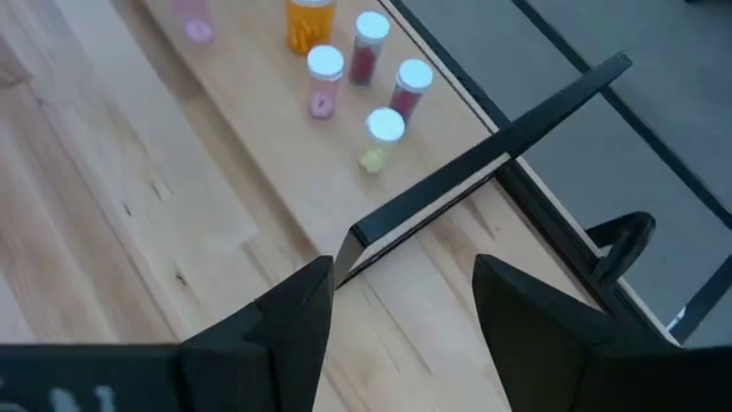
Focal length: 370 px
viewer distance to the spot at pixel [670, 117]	64.8 inches.
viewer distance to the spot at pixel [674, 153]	61.9 inches.
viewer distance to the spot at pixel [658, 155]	61.1 inches.
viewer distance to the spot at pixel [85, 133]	12.9 inches.
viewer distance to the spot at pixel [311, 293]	3.2 inches.
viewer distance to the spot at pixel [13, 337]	10.5 inches.
